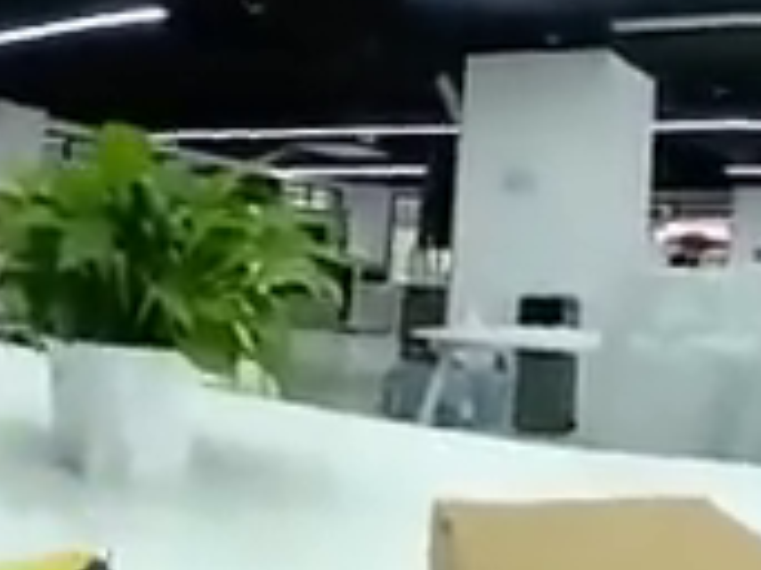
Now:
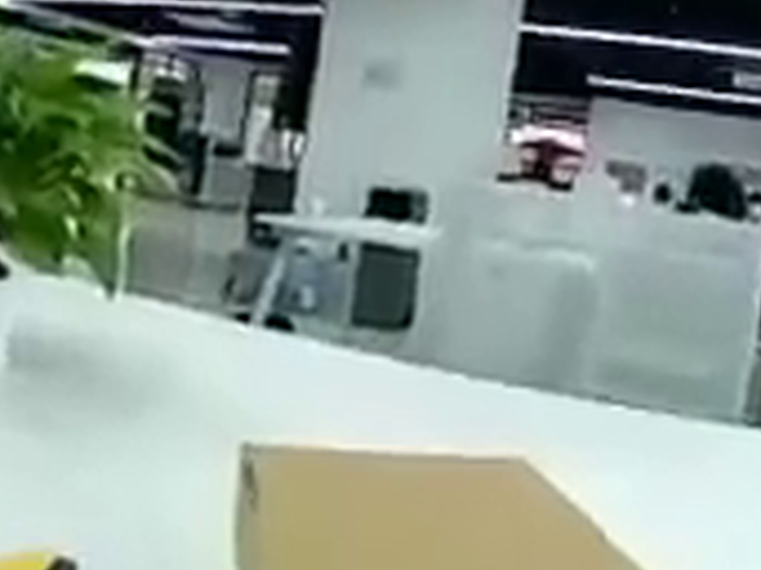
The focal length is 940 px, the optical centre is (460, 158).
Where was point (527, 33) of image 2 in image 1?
[661, 130]
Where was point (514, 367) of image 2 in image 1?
[677, 445]
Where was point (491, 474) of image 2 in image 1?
[673, 510]
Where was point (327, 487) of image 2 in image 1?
[521, 526]
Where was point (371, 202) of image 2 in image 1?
[523, 311]
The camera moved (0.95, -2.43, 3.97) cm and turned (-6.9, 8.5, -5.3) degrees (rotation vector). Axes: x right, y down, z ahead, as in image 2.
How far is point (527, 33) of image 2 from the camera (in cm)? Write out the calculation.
In image 1: (661, 130)
Lens distortion: small
Corrected for the turn = (661, 130) rotated by (6.9, -8.5, 5.3) degrees = (527, 30)
Shift in y = 30 - 33 = -3 px, too small to triangulate
Depth by eye: about 537.6 cm
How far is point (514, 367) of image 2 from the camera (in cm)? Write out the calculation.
In image 1: (677, 445)
Lens distortion: too large to triangulate
Depth by eye: about 118.7 cm
